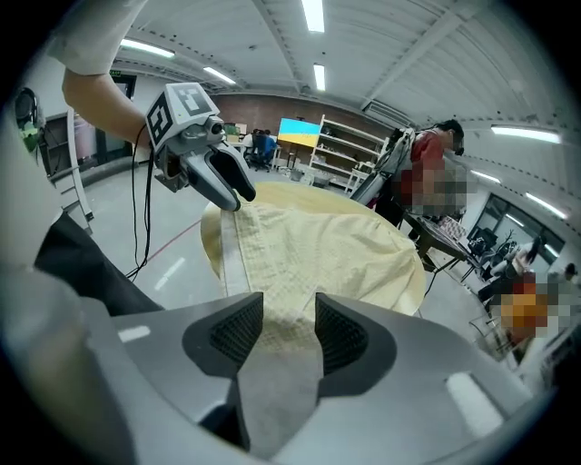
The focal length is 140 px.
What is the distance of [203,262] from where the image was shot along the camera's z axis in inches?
38.50

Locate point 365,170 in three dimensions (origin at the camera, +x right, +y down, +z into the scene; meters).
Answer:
(2.210, -1.680, 3.614)

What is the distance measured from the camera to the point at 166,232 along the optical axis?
3.544 ft

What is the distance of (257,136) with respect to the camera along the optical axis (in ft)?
11.14

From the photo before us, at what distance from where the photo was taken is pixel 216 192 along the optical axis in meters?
0.16

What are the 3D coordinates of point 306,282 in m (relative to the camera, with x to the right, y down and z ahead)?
(0.020, 0.073, 0.170)

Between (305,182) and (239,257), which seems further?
(305,182)

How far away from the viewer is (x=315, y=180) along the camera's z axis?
12.065 feet

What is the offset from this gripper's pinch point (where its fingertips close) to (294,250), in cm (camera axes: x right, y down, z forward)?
(1.3, -1.7, 10.2)

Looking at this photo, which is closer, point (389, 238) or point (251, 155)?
point (389, 238)

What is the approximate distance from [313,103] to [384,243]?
5345 mm

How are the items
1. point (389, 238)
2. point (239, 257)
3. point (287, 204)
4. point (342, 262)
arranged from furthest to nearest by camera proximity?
1. point (287, 204)
2. point (389, 238)
3. point (342, 262)
4. point (239, 257)

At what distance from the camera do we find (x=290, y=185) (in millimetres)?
537

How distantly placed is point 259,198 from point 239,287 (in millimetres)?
301

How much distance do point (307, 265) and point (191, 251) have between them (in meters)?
1.21

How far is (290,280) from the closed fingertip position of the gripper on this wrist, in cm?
6.3

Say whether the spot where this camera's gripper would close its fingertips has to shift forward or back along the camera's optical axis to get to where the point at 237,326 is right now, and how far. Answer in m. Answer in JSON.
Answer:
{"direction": "back", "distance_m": 0.031}

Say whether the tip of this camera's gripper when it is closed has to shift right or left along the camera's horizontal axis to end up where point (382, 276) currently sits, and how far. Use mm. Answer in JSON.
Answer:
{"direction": "right", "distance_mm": 159}

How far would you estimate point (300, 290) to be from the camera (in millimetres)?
161

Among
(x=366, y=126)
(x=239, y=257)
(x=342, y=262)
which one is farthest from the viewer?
(x=366, y=126)

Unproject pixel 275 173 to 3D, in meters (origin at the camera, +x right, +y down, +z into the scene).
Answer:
(-0.483, -1.702, 4.153)

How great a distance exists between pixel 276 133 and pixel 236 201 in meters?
5.16

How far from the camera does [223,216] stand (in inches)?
8.47

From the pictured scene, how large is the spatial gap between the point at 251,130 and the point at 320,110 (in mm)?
2520

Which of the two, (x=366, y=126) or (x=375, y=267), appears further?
(x=366, y=126)

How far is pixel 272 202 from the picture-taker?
394mm

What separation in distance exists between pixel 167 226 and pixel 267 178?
9.124 ft
